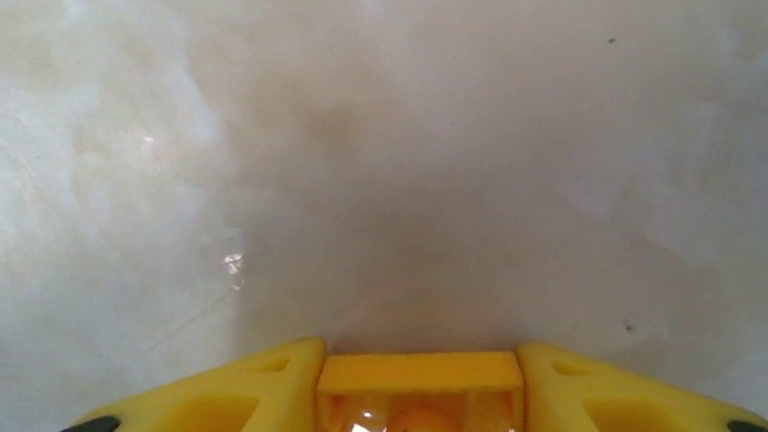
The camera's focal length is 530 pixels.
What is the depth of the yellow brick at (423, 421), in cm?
8.6
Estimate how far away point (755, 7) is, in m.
0.08
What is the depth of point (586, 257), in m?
0.09
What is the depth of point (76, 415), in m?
0.10
